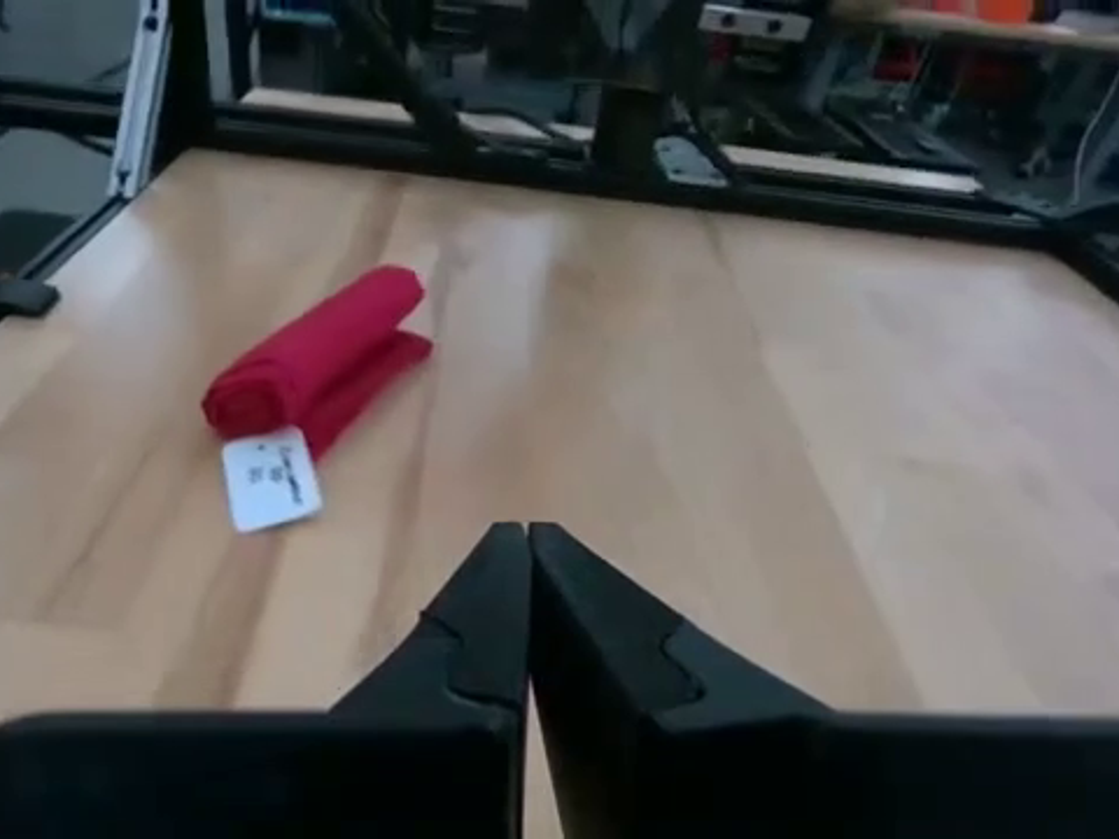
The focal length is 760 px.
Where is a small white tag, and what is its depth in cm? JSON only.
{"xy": [273, 492], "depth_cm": 30.1}
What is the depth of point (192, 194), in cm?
50.9
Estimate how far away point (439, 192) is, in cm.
55.6
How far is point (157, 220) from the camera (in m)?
0.472
